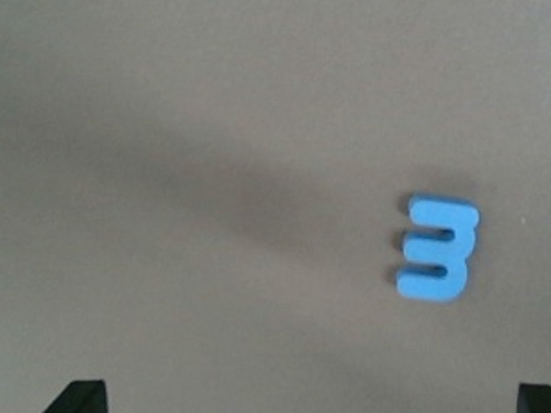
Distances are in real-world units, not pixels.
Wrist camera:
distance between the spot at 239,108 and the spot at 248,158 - 1.8 cm
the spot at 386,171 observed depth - 24.1 cm
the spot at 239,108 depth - 23.8 cm
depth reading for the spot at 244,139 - 24.1 cm
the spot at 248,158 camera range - 24.4 cm
